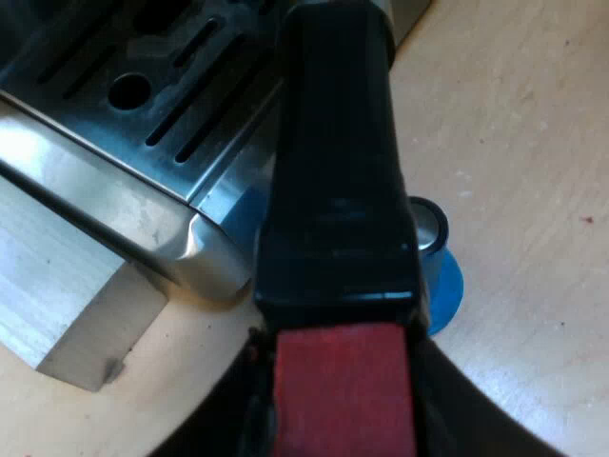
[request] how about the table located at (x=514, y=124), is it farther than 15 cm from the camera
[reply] yes
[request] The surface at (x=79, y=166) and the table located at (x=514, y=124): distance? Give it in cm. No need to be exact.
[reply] around 20 cm
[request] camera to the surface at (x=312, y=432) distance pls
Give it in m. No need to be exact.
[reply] around 0.08 m
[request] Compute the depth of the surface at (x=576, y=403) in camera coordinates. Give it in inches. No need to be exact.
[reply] around 9 in
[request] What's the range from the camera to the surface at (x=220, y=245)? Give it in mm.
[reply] around 228 mm
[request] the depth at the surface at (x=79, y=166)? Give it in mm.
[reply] around 239 mm
